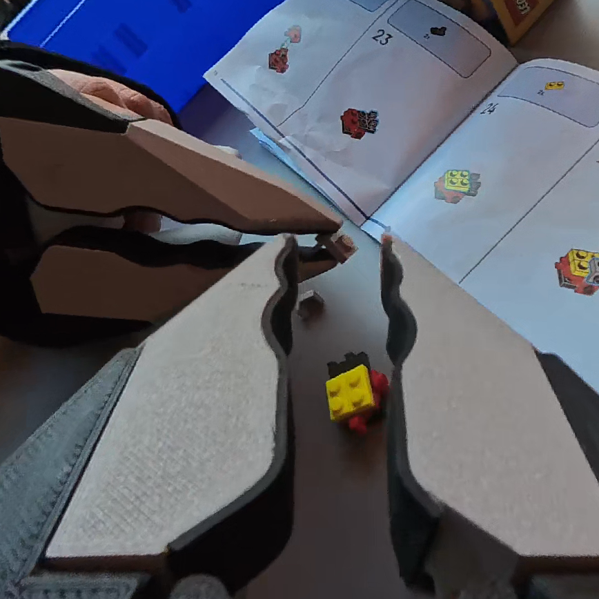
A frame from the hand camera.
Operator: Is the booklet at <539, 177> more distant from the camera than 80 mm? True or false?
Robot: True
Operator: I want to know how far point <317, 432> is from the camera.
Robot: Around 211 mm
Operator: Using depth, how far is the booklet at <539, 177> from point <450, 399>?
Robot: Around 146 mm
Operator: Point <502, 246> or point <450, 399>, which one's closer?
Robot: Point <450, 399>
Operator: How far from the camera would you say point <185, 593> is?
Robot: Around 60 mm
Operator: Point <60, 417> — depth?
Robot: Around 84 mm
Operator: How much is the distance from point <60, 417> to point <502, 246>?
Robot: Around 160 mm
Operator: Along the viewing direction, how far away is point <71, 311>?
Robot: Around 191 mm
